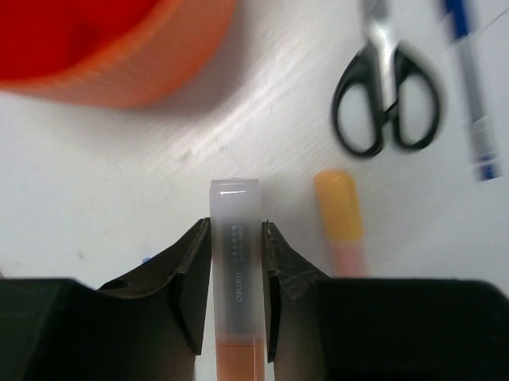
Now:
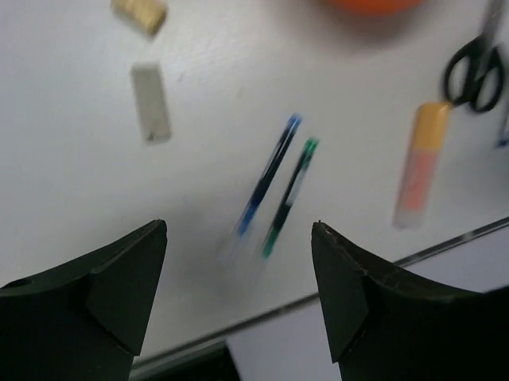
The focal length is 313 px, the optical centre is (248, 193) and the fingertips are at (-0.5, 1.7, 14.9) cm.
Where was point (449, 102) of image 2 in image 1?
[359, 156]
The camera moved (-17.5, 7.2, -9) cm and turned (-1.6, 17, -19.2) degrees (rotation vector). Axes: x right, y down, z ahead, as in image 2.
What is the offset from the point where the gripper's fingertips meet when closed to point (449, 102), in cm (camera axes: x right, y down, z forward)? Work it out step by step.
In image 1: (359, 156)
Lens distortion: small
Corrected for the turn = (359, 156) rotated by (1.6, -17, 19.2) degrees = (270, 171)
Parallax in x = 270 - 449 = -179 px
Pixels from centre = 270 - 248 = 22 px
Depth = (focal length * move right - pixels from centre * move ahead) / parallax = (313 * (-17.5) - 22 * (-9)) / (-179) = (-5477.5 - (-198)) / (-179) = -5279.5 / (-179) = 29.5 cm
Right of the camera ~ 19.2 cm
Down from the camera ~ -8.7 cm
From the fingertips = (right, down, depth) - fingertips = (19.2, -8.7, 29.5) - (-0.5, 1.7, 14.9) = (19.7, -10.4, 14.6) cm
Between the fingers? no
